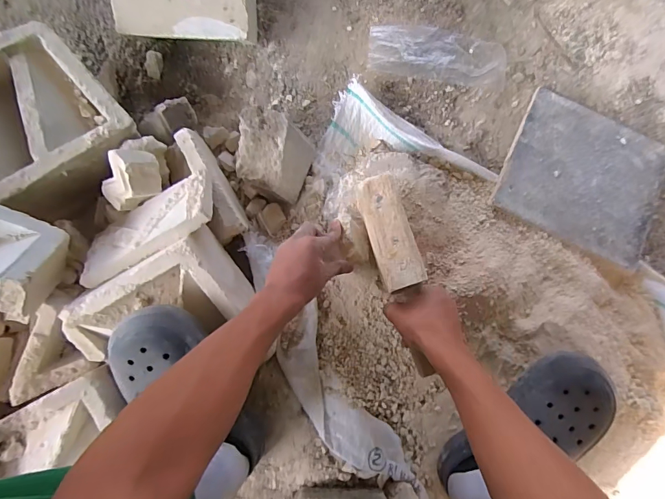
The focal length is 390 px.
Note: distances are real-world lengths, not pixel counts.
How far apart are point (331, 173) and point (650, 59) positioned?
0.60 meters

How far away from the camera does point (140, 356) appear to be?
46.5cm

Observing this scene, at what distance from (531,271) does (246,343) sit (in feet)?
1.42

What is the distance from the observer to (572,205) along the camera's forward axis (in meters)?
0.60

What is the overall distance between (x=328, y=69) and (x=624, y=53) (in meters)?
0.52

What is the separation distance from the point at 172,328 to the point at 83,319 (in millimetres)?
132

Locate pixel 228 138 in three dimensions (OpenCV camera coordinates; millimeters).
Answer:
(-169, -183, 662)

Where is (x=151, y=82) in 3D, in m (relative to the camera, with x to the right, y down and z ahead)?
(-0.307, -0.286, 0.696)

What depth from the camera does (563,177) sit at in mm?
615

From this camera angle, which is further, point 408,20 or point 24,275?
point 408,20

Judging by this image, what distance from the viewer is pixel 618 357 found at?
0.56 meters

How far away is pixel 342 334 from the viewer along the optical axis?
0.61 metres

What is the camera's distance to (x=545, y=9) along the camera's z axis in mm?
679

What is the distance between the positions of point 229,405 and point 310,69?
57.8 cm

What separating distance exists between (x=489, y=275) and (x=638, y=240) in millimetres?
263

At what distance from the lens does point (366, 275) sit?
583mm

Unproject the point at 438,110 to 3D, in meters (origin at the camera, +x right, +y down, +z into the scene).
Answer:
(0.184, -0.240, 0.670)

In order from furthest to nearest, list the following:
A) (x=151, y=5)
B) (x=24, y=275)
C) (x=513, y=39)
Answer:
(x=513, y=39)
(x=151, y=5)
(x=24, y=275)

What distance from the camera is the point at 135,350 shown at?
1.515 feet

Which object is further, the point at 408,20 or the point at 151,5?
the point at 408,20

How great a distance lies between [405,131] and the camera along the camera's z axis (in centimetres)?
62.8

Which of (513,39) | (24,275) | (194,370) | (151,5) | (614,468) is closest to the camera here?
(194,370)

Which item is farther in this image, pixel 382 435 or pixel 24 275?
pixel 382 435
